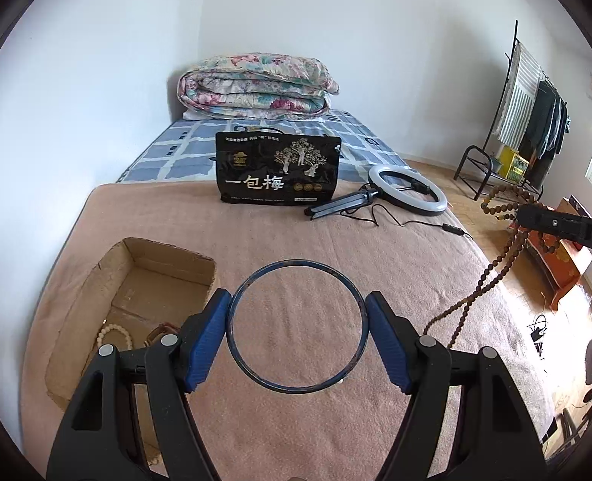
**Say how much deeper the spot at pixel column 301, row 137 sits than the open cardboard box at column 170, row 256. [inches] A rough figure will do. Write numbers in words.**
Four inches

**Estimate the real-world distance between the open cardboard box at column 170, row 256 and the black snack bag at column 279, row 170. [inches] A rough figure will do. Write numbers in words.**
Ten inches

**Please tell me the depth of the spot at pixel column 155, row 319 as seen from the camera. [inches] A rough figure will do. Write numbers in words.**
Ten inches

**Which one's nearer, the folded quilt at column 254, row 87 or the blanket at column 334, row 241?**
The blanket

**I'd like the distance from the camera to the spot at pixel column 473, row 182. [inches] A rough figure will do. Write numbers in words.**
Sixty-seven inches

